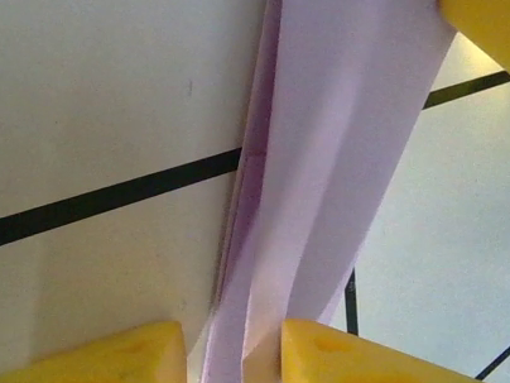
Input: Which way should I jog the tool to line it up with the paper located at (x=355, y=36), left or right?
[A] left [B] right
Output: [B]
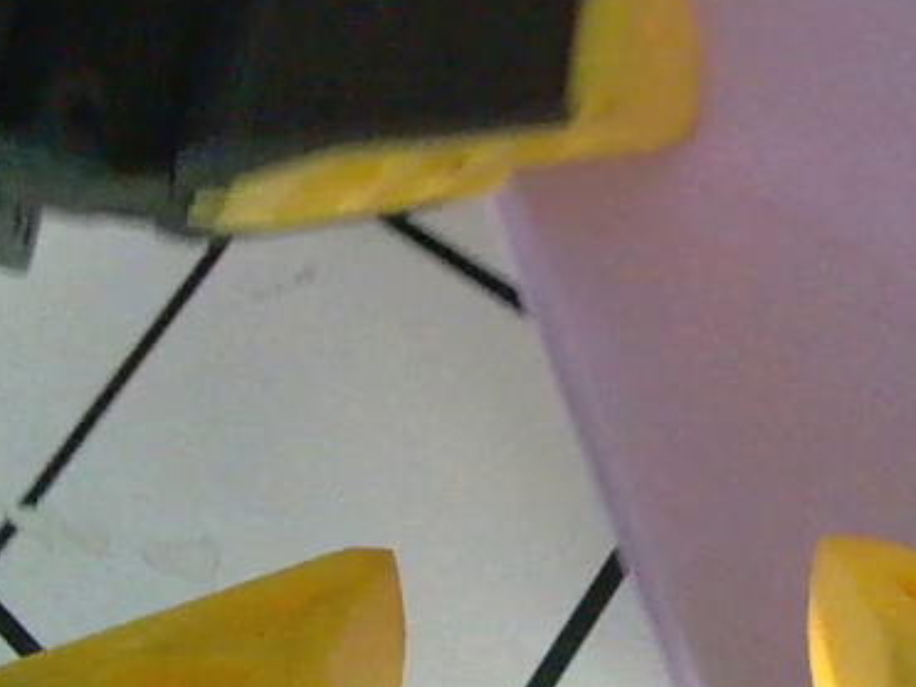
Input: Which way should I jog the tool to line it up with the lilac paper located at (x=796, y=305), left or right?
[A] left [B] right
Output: [B]
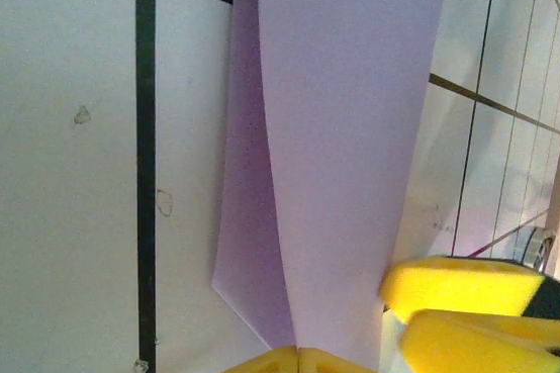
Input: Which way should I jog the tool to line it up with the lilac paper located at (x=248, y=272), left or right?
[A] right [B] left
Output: [B]
